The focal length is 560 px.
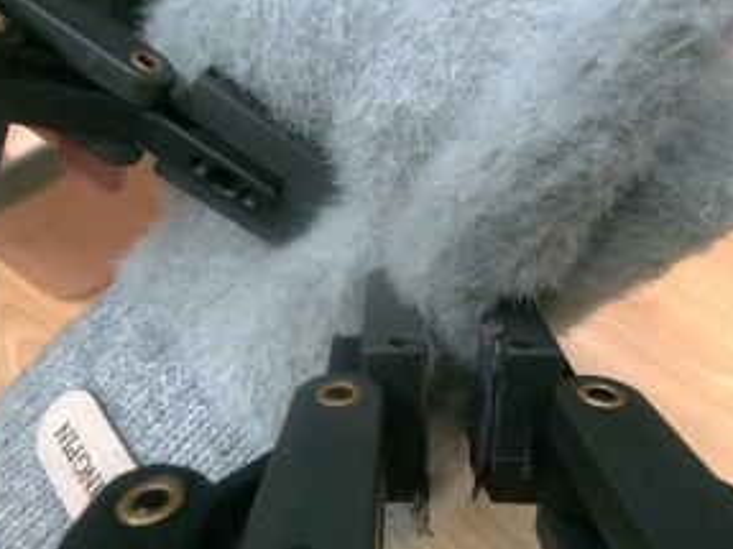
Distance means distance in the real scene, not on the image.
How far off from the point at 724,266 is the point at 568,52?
226 millimetres

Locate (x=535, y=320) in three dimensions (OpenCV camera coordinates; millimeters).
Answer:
(26, 7, 84)

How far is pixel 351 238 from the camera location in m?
0.099

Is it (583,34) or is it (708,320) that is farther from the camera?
(708,320)

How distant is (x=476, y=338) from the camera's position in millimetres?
90

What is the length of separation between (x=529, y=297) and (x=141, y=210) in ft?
0.746

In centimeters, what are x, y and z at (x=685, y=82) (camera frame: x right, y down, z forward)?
(4.2, -2.5, 7.1)

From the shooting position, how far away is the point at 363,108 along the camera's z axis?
0.325ft

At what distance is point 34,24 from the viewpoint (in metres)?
0.088

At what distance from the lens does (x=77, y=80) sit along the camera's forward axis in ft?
0.304

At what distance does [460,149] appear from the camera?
3.21 inches

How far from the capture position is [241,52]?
0.109 metres

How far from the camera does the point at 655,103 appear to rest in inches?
2.81

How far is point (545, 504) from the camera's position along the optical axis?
0.076 meters

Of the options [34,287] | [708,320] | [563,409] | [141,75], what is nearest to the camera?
[563,409]

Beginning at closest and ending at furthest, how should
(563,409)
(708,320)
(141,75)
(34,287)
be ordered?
(563,409), (141,75), (708,320), (34,287)

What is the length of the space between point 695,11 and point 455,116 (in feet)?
0.107

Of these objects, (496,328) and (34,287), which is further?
(34,287)

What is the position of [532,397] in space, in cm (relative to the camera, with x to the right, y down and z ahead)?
(2.3, 1.7, 7.6)

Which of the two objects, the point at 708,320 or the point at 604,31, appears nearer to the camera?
the point at 604,31

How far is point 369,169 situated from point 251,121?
2.6 centimetres

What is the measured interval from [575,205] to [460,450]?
1.75 inches

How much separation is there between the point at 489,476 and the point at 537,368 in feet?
0.061
